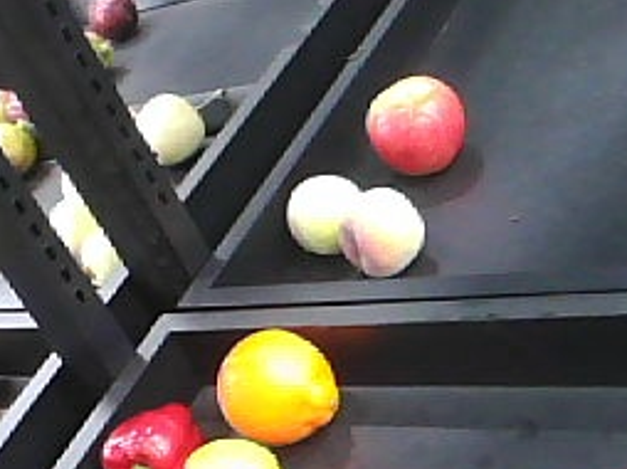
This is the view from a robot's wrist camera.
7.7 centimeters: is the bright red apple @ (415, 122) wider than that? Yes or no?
Yes.
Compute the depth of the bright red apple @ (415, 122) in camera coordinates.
I'd estimate 1.186 meters.
